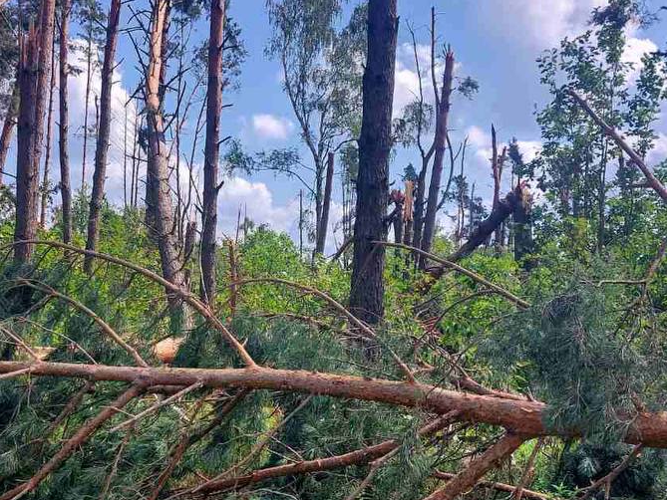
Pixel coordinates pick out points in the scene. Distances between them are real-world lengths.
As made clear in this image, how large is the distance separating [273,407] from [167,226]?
23.2 ft

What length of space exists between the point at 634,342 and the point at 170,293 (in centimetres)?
213

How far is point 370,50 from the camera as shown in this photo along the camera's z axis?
6.43 metres

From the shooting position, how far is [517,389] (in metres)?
3.23

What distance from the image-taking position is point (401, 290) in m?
7.64

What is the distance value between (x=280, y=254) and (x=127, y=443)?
12772 millimetres

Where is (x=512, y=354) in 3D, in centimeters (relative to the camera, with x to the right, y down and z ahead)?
(58, 34, 253)

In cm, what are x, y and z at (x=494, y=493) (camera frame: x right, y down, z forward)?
(78, 119, 373)

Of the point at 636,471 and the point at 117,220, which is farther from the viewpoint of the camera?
the point at 117,220

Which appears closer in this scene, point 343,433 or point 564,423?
point 564,423

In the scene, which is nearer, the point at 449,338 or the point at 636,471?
the point at 636,471

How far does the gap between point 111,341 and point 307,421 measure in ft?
3.33

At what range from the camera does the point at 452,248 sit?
57.2 ft

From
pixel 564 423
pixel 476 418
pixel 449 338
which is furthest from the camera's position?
pixel 449 338

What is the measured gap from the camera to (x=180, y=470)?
3.40 m

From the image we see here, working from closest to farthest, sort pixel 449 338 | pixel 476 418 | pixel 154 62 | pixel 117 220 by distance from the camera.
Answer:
pixel 476 418, pixel 449 338, pixel 154 62, pixel 117 220

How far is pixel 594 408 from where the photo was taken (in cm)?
244

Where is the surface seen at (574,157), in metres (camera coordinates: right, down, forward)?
(4.02, -1.53, 13.15)

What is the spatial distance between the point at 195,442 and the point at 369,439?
2.63ft

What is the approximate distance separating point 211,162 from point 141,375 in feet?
29.3

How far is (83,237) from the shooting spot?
14.8 meters

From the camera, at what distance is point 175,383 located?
323 centimetres

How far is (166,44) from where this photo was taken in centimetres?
1467
